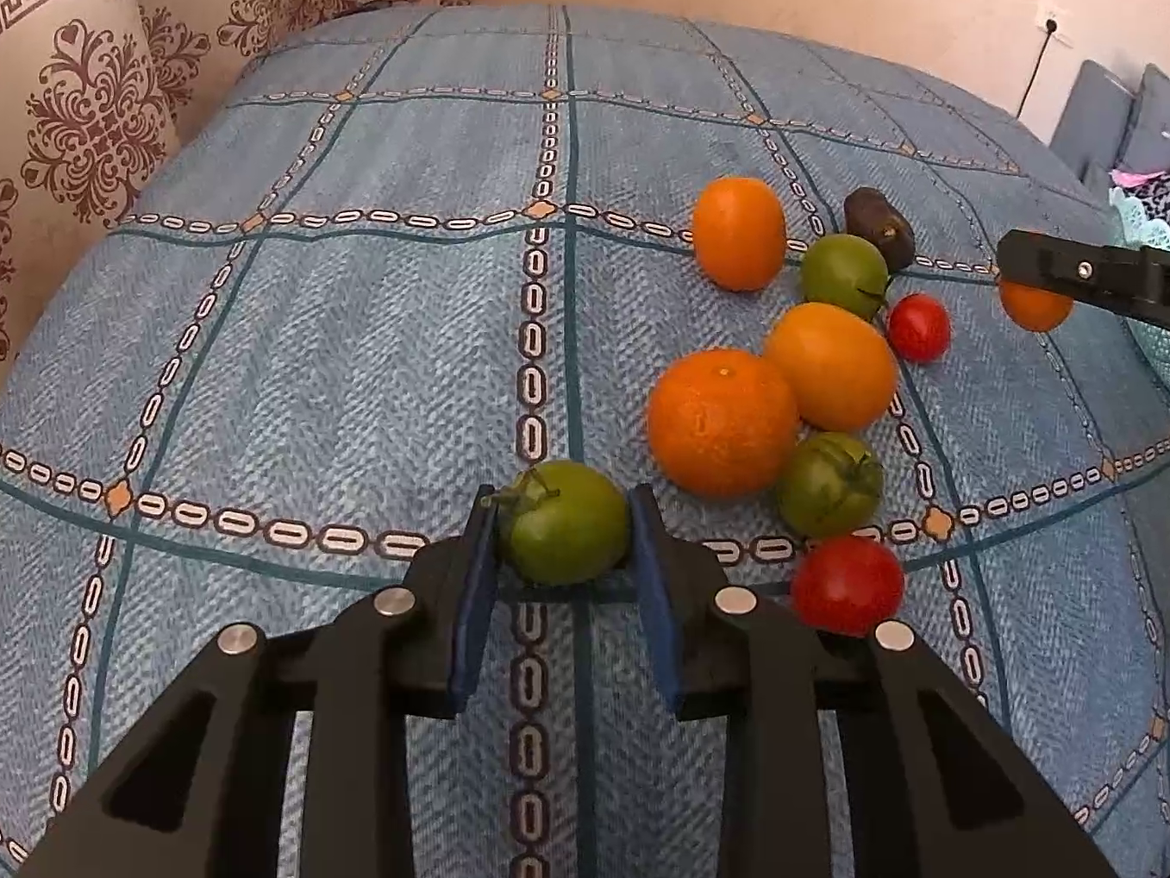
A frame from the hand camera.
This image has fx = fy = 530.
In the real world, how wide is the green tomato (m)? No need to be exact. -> 0.03 m wide.
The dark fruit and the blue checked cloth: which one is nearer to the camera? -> The blue checked cloth is closer.
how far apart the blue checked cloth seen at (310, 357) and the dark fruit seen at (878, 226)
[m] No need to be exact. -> Around 0.23 m, point to point.
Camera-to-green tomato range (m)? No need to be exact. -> I'd say 0.10 m.
